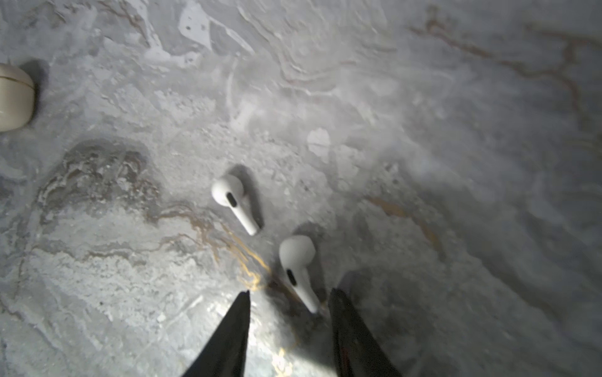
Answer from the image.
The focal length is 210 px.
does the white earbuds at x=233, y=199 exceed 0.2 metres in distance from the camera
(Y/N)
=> N
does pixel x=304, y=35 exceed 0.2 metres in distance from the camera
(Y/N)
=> N
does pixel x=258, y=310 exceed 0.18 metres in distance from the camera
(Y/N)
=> N
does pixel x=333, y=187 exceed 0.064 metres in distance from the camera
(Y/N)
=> Y
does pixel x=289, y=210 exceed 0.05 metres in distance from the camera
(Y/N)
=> Y
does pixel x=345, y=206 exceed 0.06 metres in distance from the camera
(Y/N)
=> Y
